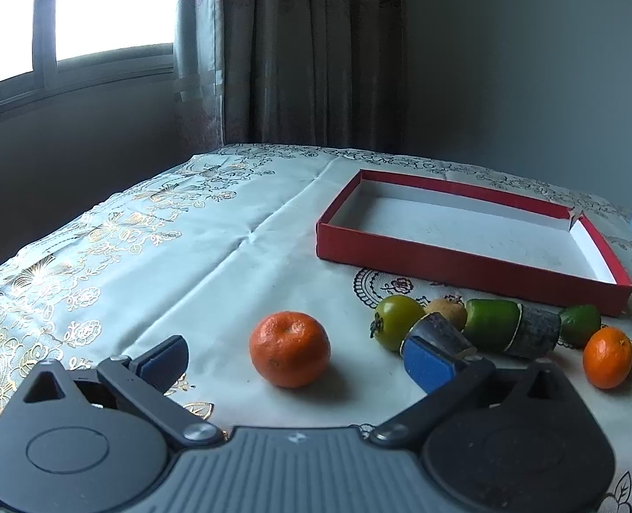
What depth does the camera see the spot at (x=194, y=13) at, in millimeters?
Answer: 623mm.
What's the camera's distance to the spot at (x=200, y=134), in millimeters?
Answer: Depth: 756mm.
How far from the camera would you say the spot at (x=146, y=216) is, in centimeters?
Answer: Maybe 37.0cm.
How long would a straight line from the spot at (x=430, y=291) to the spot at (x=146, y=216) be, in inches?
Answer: Approximately 13.2in.
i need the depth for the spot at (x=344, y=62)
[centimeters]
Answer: Roughly 90.2cm from the viewpoint.
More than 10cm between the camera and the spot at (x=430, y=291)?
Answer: yes
